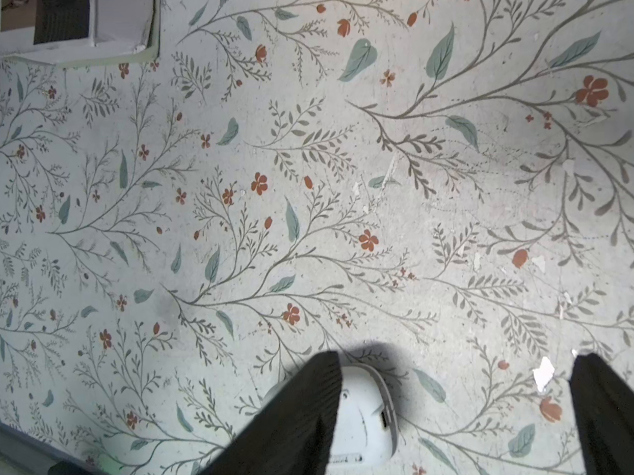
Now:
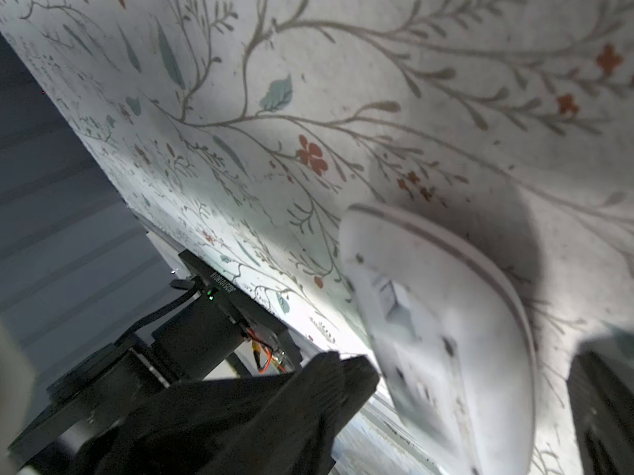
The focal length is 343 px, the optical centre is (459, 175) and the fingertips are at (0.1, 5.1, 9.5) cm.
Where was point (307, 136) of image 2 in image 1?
[293, 303]
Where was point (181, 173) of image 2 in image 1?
[150, 348]
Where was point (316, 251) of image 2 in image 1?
[267, 387]
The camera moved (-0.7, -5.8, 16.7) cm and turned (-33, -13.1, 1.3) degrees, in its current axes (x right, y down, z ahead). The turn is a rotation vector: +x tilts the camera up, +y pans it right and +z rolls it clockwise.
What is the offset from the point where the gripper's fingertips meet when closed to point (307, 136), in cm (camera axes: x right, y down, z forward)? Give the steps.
Same point in image 1: (293, 303)
Lens distortion: small
Without the rotation = (293, 303) rotated by (33, 13.1, -1.3) degrees = (388, 99)
Disparity in x = 388 - 307 = 81 px
Pixels from centre = 388 - 459 = -71 px
Depth = (focal length · move right - pixels from centre · move ahead) / disparity = (343 · (-0.7) - (-71) · 16.7) / 81 = (-240.1 - (-1185.7)) / 81 = 945.6 / 81 = 11.7 cm
Right of the camera = (x - centre x) · depth / focal length = (307 - 459) · 11.7 / 343 = -5.2 cm
Down from the camera = (y - centre y) · depth / focal length = (136 - 175) · 11.7 / 343 = -1.3 cm
Offset = (right, down, depth) - fingertips = (-5.2, -1.3, 11.7) - (0.1, 5.1, 9.5) = (-5.3, -6.4, 2.2) cm
If I closed now, would that point be between the fingertips? no
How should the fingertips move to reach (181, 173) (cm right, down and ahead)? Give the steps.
Same point in image 1: (150, 348)
Lens distortion: small
Without the rotation = (150, 348) rotated by (33, 13.1, -1.3) degrees = (291, 133)
Disparity in x = 291 - 181 = 110 px
Pixels from centre = 291 - 459 = -168 px
Depth = (focal length · move right - pixels from centre · move ahead) / disparity = (343 · (-0.7) - (-168) · 16.7) / 110 = (-240.1 - (-2805.6)) / 110 = 2565.5 / 110 = 23.3 cm
Right of the camera = (x - centre x) · depth / focal length = (181 - 459) · 23.3 / 343 = -18.9 cm
Down from the camera = (y - centre y) · depth / focal length = (173 - 175) · 23.3 / 343 = -0.1 cm
Offset = (right, down, depth) - fingertips = (-18.9, -0.1, 23.3) - (0.1, 5.1, 9.5) = (-19.0, -5.2, 13.8) cm
If I closed now, would that point be between the fingertips? no
